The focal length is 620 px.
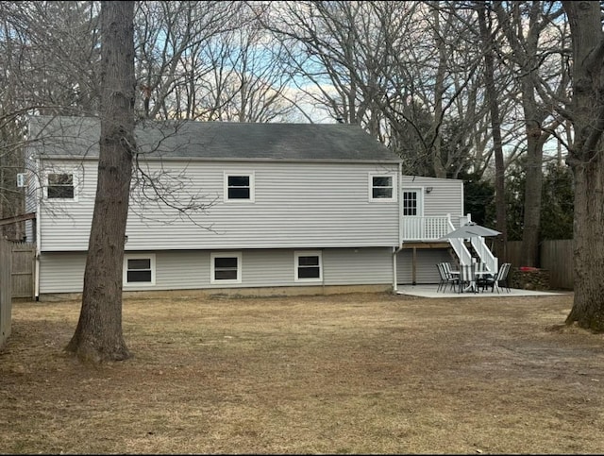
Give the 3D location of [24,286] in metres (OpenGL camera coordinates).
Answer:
(-8.56, -1.80, -19.17)

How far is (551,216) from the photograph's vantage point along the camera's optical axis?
84.2 feet

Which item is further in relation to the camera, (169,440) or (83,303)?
(83,303)

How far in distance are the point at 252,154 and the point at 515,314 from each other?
987cm

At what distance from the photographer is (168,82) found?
1245cm

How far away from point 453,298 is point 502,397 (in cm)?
1249

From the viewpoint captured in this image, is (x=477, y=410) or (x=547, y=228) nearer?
(x=477, y=410)

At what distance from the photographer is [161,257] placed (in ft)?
66.4

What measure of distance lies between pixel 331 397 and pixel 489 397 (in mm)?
1609

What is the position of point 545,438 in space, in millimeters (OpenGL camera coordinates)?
(1939, -1673, -4949)

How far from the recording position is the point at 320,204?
20.7 m

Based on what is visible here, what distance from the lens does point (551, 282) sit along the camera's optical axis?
23297mm

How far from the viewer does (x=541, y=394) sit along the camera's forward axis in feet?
21.5

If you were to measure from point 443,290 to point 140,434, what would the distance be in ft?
57.2

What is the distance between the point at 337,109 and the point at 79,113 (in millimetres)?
25513

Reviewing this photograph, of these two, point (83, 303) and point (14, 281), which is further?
point (14, 281)

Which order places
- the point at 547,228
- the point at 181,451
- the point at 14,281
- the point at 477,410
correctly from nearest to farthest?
the point at 181,451
the point at 477,410
the point at 14,281
the point at 547,228

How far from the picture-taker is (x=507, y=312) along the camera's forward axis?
14758 millimetres

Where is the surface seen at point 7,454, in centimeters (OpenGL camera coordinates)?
(-213, -163, -449)

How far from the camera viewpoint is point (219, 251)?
20.7 m

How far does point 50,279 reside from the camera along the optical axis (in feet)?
63.3

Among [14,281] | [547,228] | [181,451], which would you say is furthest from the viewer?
[547,228]

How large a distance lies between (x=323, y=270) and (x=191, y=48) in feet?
33.5
